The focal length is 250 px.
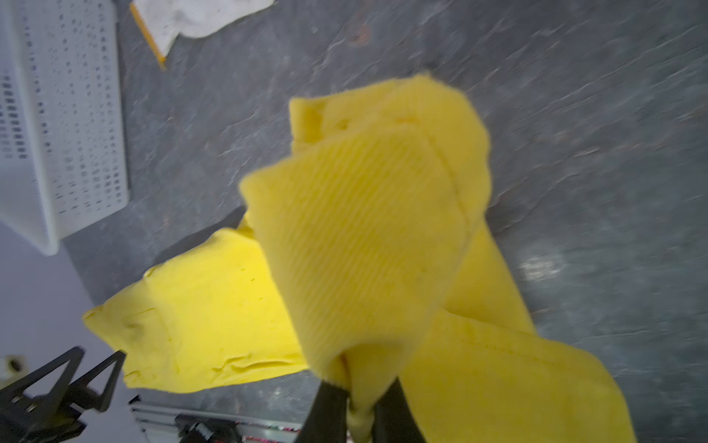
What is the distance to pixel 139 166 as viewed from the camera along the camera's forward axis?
365mm

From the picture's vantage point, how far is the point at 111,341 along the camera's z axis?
0.500 metres

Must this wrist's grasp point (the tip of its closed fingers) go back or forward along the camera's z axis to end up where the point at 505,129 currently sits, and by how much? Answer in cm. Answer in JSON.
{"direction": "forward", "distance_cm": 9.6}

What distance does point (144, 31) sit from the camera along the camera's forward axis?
29.5 cm

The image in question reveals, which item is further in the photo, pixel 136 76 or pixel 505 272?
pixel 136 76

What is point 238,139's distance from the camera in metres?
0.286

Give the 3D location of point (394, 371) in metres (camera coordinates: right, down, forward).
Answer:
(0.011, 0.039, 0.068)

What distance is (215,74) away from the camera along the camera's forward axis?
27.6cm

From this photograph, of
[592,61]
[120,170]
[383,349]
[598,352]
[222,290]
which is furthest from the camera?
[120,170]

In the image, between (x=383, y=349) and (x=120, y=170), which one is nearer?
(x=383, y=349)

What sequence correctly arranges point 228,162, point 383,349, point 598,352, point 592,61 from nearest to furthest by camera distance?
point 383,349 → point 592,61 → point 598,352 → point 228,162

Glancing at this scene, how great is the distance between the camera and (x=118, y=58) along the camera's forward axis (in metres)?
0.329

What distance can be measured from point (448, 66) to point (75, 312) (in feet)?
2.975

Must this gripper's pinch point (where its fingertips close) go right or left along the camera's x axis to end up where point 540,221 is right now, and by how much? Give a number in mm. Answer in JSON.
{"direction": "right", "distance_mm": 146}

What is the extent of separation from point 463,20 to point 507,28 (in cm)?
3.1

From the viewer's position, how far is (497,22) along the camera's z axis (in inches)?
6.98

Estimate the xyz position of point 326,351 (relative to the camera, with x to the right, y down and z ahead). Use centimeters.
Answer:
(-0.7, 3.2, 6.4)

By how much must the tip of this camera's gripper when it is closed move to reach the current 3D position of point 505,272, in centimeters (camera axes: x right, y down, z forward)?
(12.7, -0.7, 11.4)

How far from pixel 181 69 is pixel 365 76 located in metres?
0.232

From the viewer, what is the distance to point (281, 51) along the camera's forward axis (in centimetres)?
24.2

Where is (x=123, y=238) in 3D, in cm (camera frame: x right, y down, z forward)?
(-40.0, 3.5, 42.9)

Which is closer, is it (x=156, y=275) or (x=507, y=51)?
(x=507, y=51)

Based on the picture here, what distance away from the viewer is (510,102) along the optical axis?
0.610ft

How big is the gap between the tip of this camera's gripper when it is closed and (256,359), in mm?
327

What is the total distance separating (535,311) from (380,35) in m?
0.254

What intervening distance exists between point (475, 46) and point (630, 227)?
165 mm

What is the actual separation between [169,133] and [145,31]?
107 millimetres
